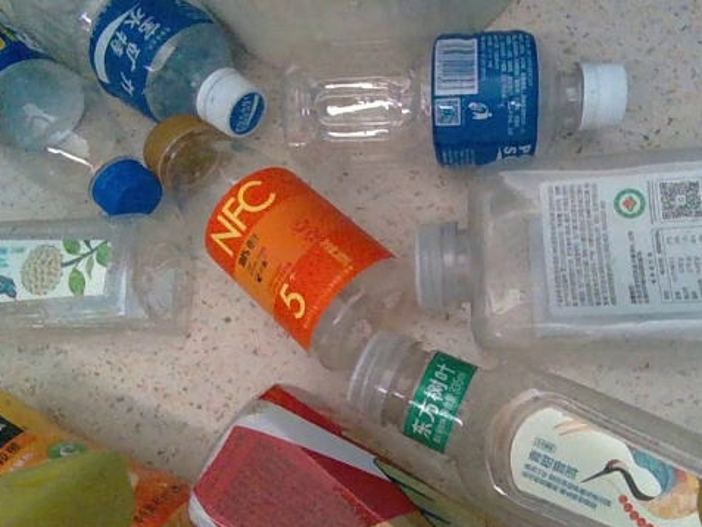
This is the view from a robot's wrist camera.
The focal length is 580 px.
- Which way would a fan aimed from the wide white-labelled bottle at pixel <685, 245> at the blue-labelled bottle at pixel <43, 112> push the air, left or right as seen by the camera?
- Left
- Splitting the photo down the middle, which half would be wrong to throw away if the blue-labelled bottle at pixel <43, 112> is needed, left or right?
- Left
- If a level laser beam moves upward across the image from its bottom, which of the wide white-labelled bottle at pixel <685, 245> or the blue-labelled bottle at pixel <43, 112> does it cross first?
- The wide white-labelled bottle
